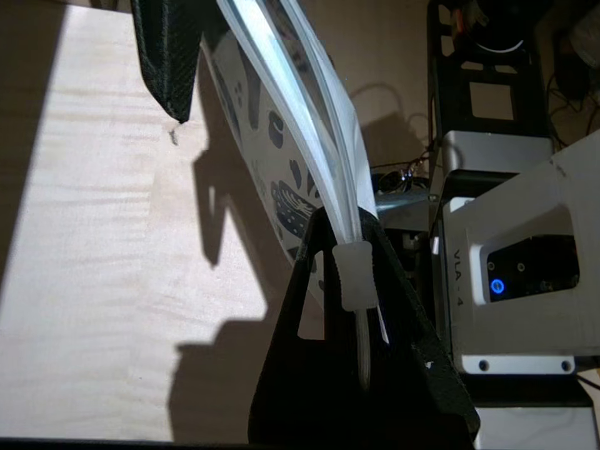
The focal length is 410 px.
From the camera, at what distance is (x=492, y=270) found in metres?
0.471

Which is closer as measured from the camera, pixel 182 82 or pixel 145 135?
pixel 182 82

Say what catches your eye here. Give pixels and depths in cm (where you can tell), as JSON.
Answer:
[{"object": "white slider", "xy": [352, 282]}, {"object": "white housing", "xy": [562, 188], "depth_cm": 29.4}]

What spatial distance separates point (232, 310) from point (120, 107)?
0.163 metres

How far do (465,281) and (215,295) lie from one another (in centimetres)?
28.0

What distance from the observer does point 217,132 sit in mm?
296

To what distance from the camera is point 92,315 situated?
0.249m

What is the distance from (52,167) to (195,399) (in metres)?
0.176

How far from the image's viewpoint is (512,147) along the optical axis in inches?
19.44

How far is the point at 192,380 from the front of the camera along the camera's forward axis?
248mm

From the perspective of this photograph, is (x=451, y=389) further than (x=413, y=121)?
No

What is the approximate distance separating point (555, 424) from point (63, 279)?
18.49 inches

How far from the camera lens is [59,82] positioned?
286 mm

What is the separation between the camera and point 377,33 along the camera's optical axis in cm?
130.8

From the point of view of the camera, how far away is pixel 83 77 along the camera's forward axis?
290 millimetres

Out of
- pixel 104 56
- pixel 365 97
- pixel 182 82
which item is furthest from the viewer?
pixel 365 97

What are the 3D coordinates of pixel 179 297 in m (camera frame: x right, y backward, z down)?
(-0.077, -0.260, 0.047)

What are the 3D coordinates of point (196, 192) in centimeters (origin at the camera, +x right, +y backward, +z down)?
(-7.1, -28.1, -2.2)
